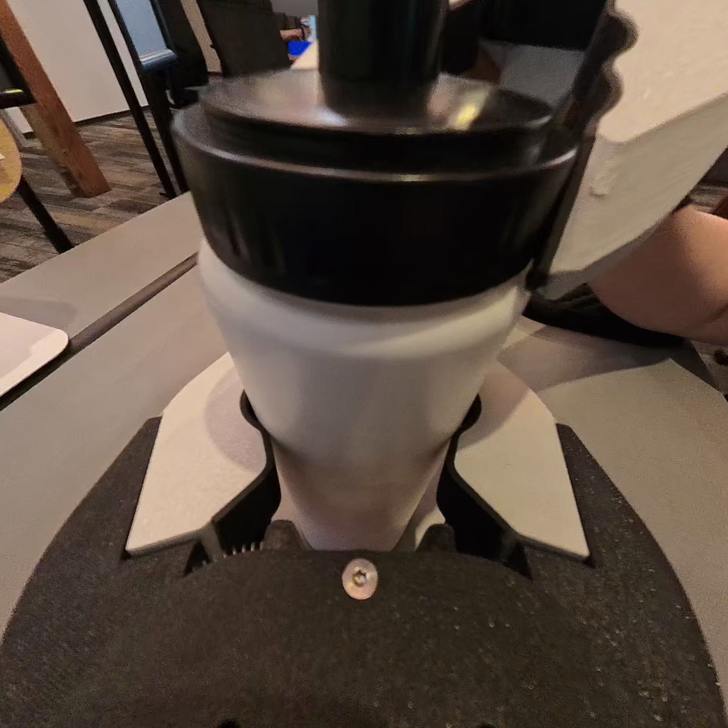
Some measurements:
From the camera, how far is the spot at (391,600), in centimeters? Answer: 4.7 centimeters
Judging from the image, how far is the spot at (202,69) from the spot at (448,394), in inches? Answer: 143.6 inches
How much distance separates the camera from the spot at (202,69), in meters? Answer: 2.474 meters
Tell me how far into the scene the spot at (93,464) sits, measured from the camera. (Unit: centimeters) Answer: 21.5 centimeters
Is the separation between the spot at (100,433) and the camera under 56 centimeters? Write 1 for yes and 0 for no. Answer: 1
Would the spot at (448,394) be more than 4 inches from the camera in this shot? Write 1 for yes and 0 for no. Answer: 0
